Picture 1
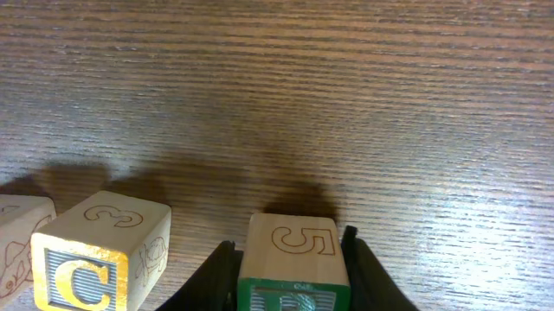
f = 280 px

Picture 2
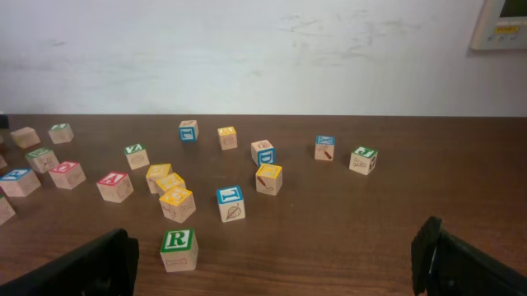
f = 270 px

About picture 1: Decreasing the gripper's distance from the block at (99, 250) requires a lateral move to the left.
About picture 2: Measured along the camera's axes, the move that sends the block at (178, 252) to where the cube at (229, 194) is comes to 2 inches to the right, 2 inches up and 3 inches forward.
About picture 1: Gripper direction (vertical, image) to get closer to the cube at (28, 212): up.
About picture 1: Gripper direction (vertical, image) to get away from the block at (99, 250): down.
